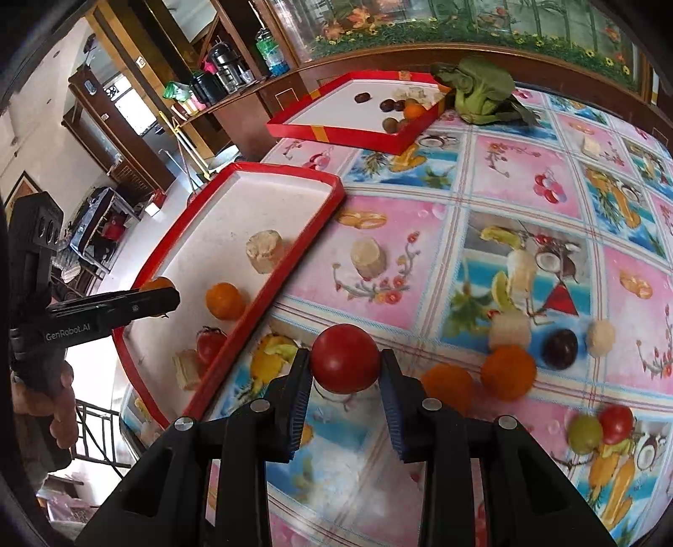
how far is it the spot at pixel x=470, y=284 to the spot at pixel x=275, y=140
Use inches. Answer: approximately 60.6 in
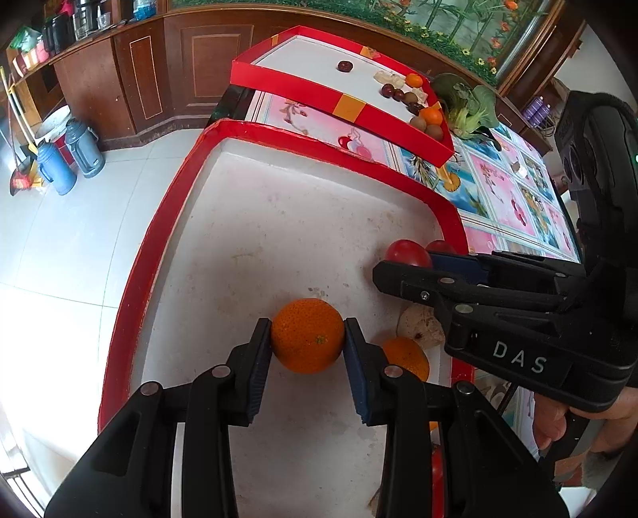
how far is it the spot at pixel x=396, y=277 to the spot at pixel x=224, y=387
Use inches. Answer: approximately 3.8 in
